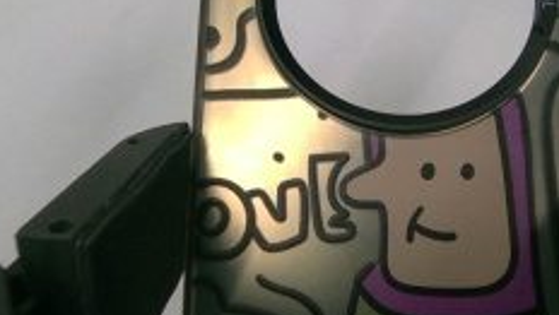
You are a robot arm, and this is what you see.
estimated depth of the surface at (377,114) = 9 cm
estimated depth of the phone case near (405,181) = 8 cm
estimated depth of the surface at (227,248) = 9 cm
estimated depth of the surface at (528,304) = 8 cm
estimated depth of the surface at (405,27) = 21 cm
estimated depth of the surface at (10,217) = 20 cm
